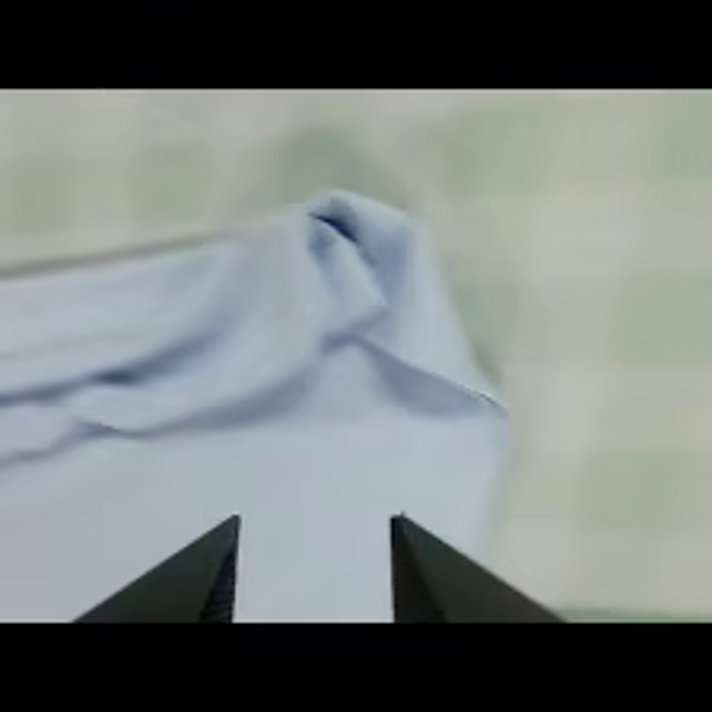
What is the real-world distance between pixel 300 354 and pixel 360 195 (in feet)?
0.261

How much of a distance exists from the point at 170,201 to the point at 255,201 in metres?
0.049

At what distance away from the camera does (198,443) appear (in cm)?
37.8

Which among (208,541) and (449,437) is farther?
(449,437)

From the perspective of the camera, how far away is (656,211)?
29.5 cm

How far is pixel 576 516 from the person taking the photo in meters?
0.324

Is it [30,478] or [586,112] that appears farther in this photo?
[30,478]

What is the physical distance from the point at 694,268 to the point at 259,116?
0.205 metres

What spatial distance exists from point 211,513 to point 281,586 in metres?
0.052

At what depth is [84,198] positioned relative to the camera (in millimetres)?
391

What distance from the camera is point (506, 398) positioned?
0.329 meters

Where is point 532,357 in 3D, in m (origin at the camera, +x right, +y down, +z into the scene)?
(0.099, -0.017, 0.322)

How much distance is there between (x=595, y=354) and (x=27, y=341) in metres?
0.287

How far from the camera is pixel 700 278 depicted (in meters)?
0.295

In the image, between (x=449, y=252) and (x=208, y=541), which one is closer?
(x=208, y=541)

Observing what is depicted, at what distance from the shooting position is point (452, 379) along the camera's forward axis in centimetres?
33.4

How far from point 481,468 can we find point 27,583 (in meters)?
0.267

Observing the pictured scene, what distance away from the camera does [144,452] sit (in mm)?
388

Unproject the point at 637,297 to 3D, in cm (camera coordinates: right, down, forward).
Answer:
(13.6, -4.1, 30.3)

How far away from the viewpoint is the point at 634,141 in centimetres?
29.3

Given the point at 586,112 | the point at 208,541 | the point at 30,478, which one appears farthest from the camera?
the point at 30,478

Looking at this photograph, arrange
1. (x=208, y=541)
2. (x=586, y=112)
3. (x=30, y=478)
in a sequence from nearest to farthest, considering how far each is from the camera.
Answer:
(x=208, y=541) < (x=586, y=112) < (x=30, y=478)

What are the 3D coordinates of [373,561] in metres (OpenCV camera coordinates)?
(0.031, 0.080, 0.355)
